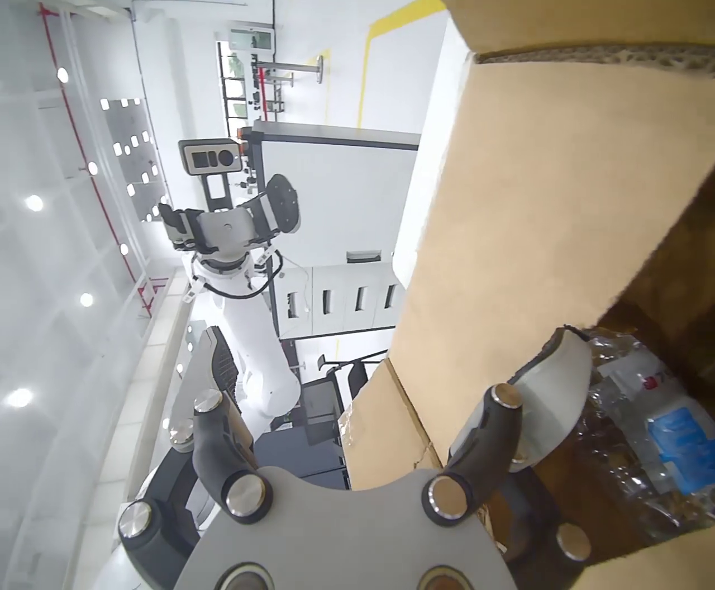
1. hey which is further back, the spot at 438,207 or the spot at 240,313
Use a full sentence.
As for the spot at 438,207 and the spot at 240,313, the farther away is the spot at 240,313.
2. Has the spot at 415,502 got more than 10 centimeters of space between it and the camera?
No
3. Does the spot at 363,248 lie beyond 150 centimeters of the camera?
No
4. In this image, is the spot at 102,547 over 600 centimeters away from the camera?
No
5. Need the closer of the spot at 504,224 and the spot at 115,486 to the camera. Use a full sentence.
Looking at the spot at 504,224 and the spot at 115,486, what sits nearer the lens is the spot at 504,224.
